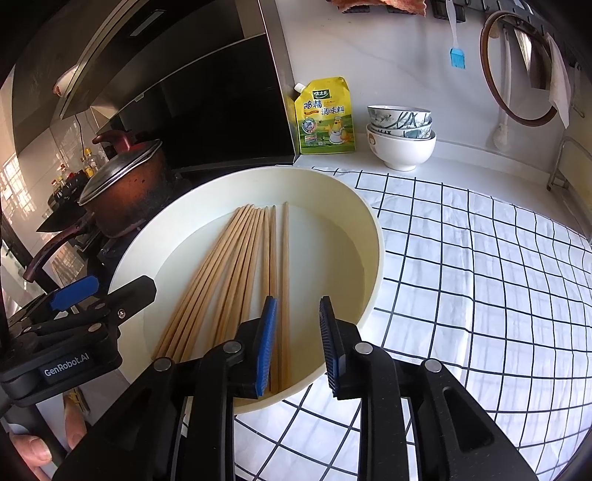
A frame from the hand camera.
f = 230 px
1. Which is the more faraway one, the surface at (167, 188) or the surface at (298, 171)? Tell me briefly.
Farther: the surface at (167, 188)
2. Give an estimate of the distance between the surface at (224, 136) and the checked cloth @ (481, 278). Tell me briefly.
approx 56.8 cm
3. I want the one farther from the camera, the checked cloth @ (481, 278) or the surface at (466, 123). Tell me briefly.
The farther one is the surface at (466, 123).
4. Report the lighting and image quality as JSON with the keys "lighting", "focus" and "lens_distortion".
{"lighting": "bright over the counter, darker at the left", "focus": "mostly sharp", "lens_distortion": "wide-angle curvature visible"}
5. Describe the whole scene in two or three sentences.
A large cream basin holding a bunch of wooden chopsticks sits on a kitchen counter, partly on a white cloth with a dark grid pattern. Behind it are a yellow pouch and stacked bowls against a pale wall, with a lidded pot on the left and utensils hanging at the upper right. The dark jaws of a gripper extend into the foreground, and part of a hand shows at the lower left.
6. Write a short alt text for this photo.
A black two-jawed gripper reaches toward a cream basin of wooden chopsticks on a kitchen counter.
